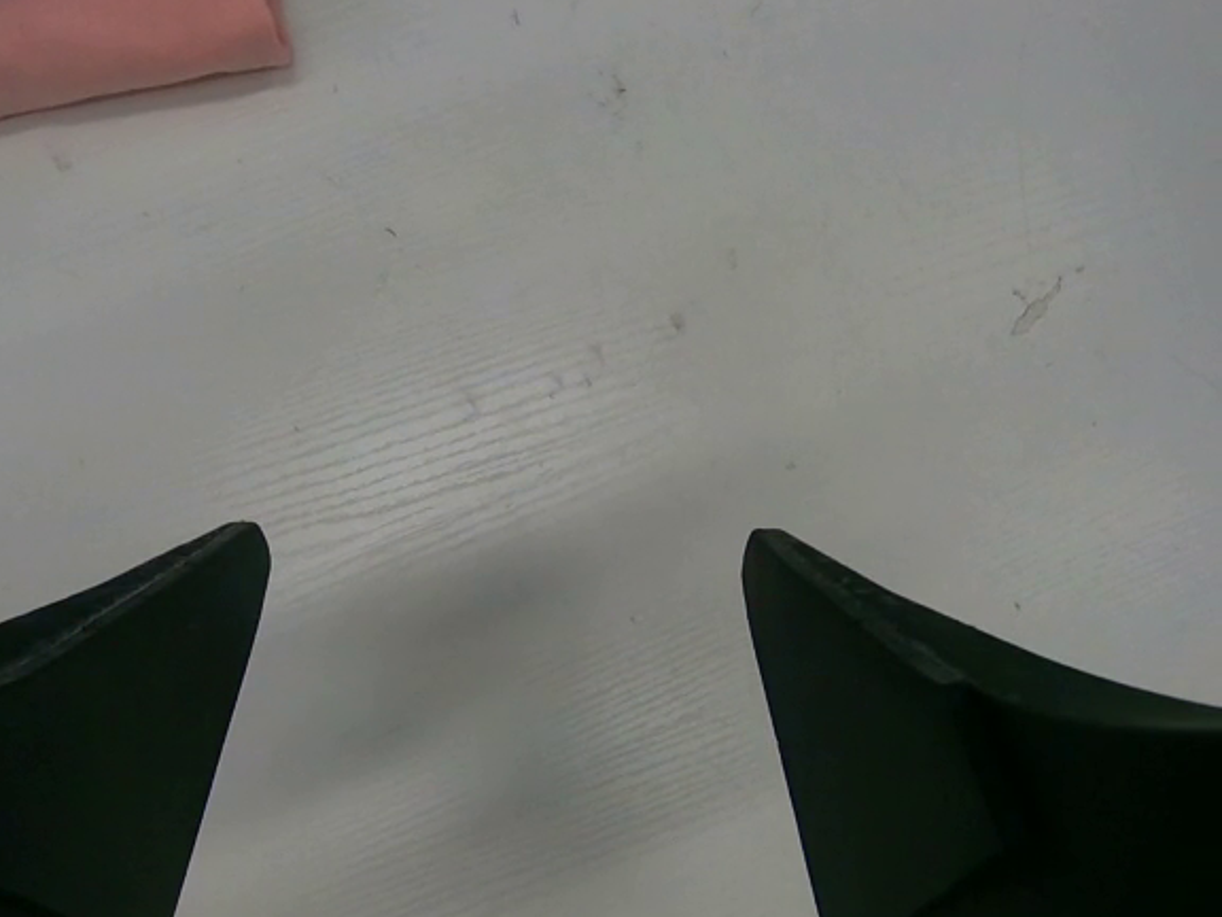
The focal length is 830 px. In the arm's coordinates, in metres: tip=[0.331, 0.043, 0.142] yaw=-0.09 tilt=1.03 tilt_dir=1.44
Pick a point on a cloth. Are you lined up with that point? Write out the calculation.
Cloth: pixel (164, 11)
Spot straight below the gripper: (490, 558)
Gap right in the picture ≈ -0.102 m
Gap up in the picture ≈ 0.161 m
Picture right, in the arm's axes = (cos(yaw), sin(yaw)) = (cos(-0.09), sin(-0.09)) = (0.996, -0.090)
Picture up, in the arm's axes = (-sin(yaw), cos(yaw)) = (0.090, 0.996)
Move = gap right * picture right + gap up * picture up = -0.102 * (0.996, -0.090) + 0.161 * (0.090, 0.996) = (-0.087, 0.170) m
New position = tip + move = (0.331, 0.043) + (-0.087, 0.170) = (0.244, 0.213) m
Length of the move = sqrt((-0.087)^2 + 0.170^2) = 0.191 m
Lined up (within 0.02 m)? 0.191 >= 0.02, so no
